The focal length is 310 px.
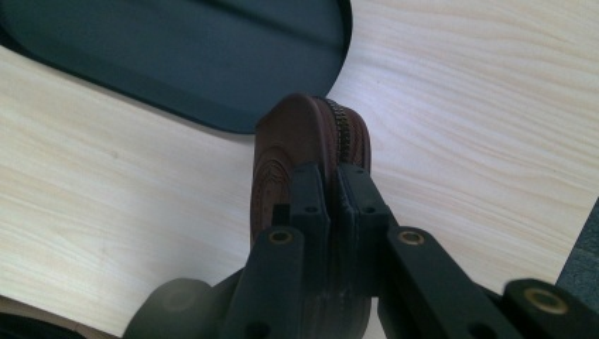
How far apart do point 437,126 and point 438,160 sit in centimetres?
2.9

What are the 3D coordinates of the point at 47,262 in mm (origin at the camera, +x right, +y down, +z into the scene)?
(-216, 80, 261)

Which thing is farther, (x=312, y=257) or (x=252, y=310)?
(x=312, y=257)

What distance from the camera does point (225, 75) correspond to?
0.808 ft

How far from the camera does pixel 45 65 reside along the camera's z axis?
0.799 feet

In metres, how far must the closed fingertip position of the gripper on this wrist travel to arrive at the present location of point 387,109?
0.165

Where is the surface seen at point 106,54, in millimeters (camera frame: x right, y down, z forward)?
(-154, -92, 244)

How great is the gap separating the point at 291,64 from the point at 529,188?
0.229 metres

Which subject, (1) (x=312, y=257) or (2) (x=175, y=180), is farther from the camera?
(2) (x=175, y=180)

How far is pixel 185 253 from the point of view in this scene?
0.263 meters

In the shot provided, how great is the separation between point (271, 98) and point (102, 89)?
138 mm

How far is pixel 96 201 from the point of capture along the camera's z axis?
256 mm

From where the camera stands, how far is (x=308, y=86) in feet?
0.816

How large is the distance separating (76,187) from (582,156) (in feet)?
1.410

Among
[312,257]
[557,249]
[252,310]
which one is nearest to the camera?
[252,310]

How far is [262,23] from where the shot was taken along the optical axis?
9.51 inches

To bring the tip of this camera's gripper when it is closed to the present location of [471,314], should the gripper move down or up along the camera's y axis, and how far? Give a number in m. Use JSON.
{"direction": "down", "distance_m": 0.016}

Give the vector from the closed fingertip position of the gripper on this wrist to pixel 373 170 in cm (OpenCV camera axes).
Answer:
(5.4, -0.6, 14.7)

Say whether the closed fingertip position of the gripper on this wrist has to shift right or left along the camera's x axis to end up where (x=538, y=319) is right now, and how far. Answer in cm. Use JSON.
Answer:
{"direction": "right", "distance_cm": 2.9}

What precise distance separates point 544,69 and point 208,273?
331mm

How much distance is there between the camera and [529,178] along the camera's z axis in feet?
0.862

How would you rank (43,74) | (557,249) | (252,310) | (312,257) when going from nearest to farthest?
(252,310) → (312,257) → (43,74) → (557,249)

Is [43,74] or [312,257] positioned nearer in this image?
[312,257]

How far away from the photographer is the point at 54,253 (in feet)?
0.855

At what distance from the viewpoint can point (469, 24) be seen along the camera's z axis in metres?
0.248

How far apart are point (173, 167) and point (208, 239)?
68 millimetres

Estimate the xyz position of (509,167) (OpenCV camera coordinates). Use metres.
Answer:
(0.180, -0.002, 0.261)
